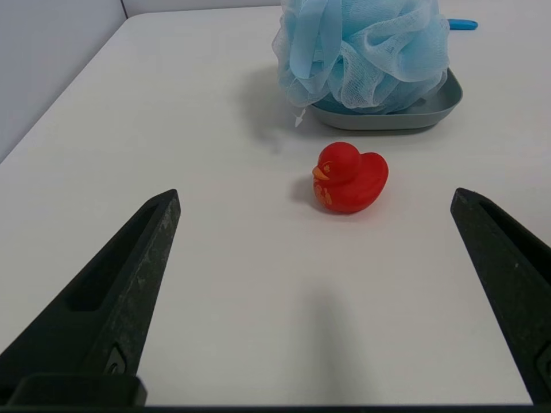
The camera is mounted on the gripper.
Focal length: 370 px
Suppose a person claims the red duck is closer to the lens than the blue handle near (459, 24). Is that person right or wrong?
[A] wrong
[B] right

B

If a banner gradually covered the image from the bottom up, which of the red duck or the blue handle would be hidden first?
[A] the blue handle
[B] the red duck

B

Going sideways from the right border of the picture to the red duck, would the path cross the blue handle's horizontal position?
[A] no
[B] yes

B

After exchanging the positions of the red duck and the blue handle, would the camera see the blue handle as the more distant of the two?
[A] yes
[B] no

B

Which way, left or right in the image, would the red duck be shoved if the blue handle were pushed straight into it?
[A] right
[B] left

B

